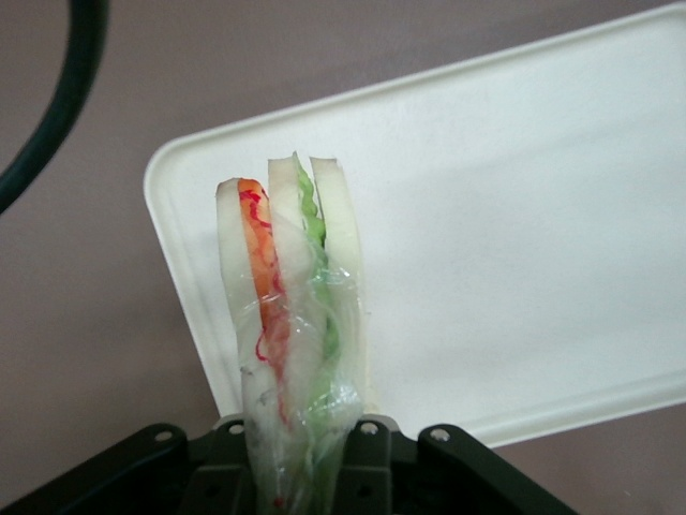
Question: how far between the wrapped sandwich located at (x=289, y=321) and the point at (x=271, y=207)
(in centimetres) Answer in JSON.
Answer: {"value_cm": 4.9}

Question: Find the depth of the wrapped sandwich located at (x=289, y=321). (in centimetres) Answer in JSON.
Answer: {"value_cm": 13.4}

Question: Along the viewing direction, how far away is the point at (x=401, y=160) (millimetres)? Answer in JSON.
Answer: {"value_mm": 279}

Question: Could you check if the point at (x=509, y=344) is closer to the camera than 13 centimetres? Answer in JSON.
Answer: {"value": false}

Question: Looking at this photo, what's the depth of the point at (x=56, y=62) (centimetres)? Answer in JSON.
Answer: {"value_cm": 26.8}

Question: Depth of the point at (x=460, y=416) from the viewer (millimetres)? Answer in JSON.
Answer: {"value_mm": 315}

